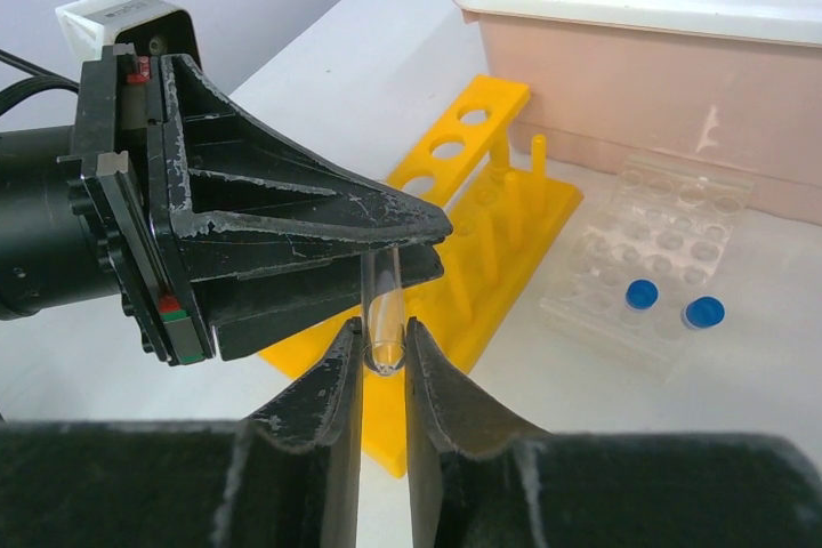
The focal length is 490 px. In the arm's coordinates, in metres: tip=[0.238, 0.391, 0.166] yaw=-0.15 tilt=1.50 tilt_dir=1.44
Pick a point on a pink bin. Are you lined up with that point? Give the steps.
Pink bin: at (720, 82)
Where the gripper would land, going straight down: (386, 329)
Error right in the picture ≈ 0.159 m
Error up in the picture ≈ 0.151 m
Picture right, in the arm's axes = (cos(yaw), sin(yaw)) = (cos(-0.15), sin(-0.15)) = (0.989, -0.149)
Picture up, in the arm's axes = (-sin(yaw), cos(yaw)) = (0.149, 0.989)
Move = error right × picture right + error up × picture up = 0.159 × (0.989, -0.149) + 0.151 × (0.149, 0.989) = (0.180, 0.126) m
Target = tip + move = (0.238, 0.391) + (0.180, 0.126) = (0.418, 0.517) m
Distance to move = √(0.180² + 0.126²) = 0.220 m
Lined up (within 0.02 m)? 0.220 ≥ 0.02, so no
